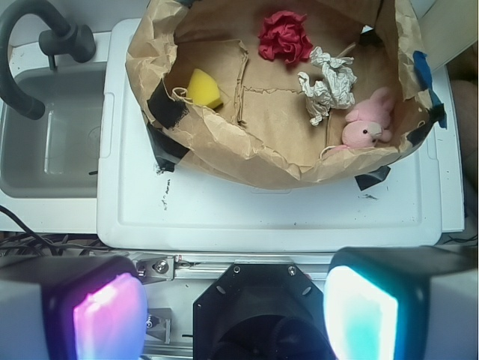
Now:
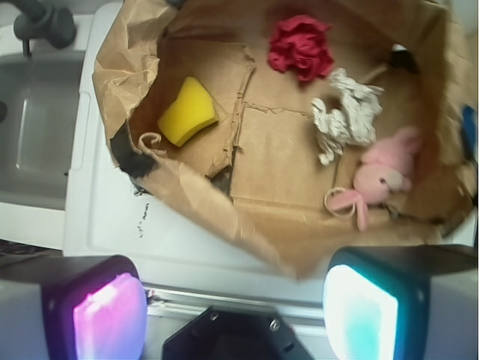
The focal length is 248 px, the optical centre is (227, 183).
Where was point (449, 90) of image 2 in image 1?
[401, 42]
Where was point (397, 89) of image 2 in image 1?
[368, 62]
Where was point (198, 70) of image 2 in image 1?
[203, 66]
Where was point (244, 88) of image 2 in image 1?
[241, 75]
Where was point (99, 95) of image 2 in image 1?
[134, 73]
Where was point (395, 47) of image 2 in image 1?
[363, 30]
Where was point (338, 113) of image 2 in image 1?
[320, 83]
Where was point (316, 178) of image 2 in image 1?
[310, 141]
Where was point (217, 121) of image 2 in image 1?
[222, 104]
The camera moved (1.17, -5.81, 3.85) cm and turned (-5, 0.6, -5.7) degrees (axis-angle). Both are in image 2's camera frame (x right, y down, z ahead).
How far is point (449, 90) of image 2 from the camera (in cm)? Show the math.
In image 1: (401, 42)
Lens distortion: too large to triangulate
Depth ≈ 13.9 cm
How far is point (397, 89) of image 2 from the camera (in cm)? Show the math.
In image 1: (368, 62)
Lens distortion: too large to triangulate
Depth ≈ 23.4 cm
